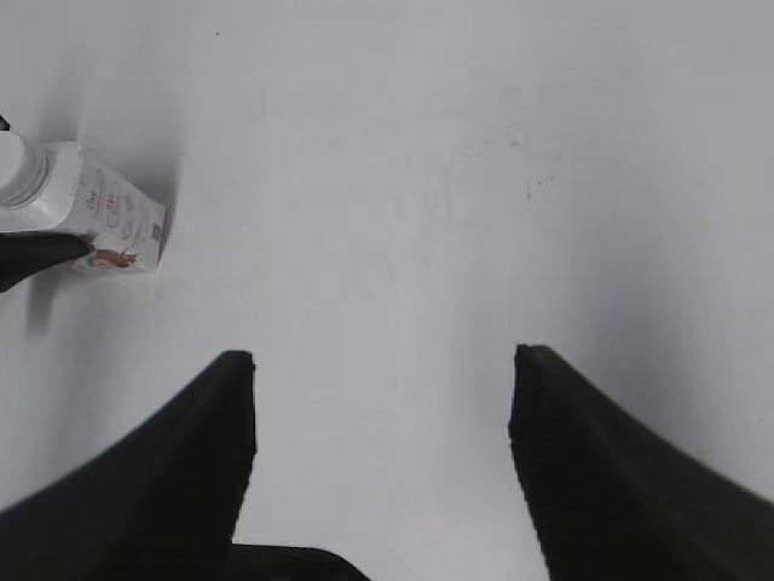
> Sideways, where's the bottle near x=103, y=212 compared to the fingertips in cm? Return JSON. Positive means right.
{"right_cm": -16.5}
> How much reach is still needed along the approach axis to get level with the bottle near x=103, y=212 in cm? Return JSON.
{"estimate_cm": 24.8}
